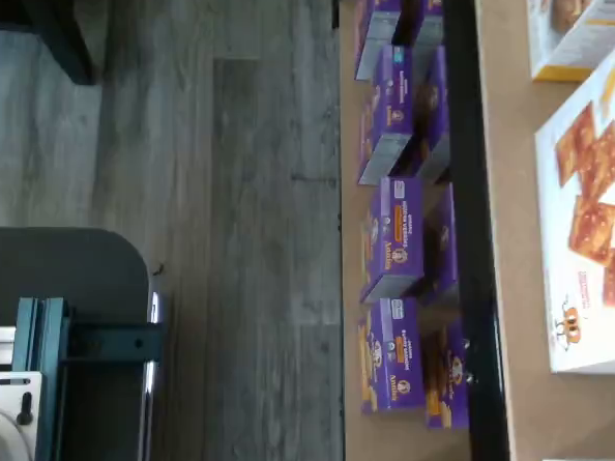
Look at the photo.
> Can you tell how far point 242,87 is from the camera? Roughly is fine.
1.17 m
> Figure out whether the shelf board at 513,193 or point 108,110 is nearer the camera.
the shelf board at 513,193
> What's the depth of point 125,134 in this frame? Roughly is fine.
1.13 m
